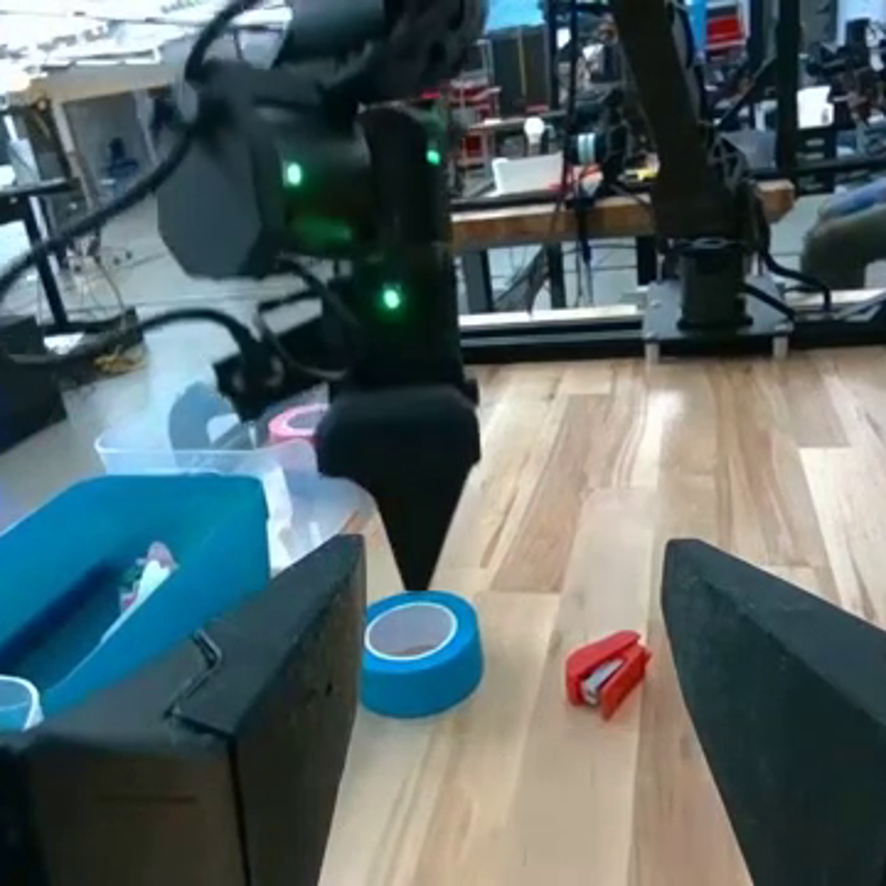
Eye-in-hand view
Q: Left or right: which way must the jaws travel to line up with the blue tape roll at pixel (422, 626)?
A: left
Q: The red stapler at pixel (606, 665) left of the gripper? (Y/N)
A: N
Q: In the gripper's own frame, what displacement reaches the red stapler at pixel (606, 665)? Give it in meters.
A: right by 0.06 meters, down by 0.15 meters and forward by 0.20 meters
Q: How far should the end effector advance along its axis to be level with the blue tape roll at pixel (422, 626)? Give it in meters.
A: 0.23 meters
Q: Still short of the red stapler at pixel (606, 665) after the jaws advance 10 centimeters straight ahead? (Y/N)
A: Y
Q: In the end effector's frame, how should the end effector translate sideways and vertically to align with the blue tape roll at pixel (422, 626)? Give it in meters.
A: left by 0.02 meters and down by 0.15 meters
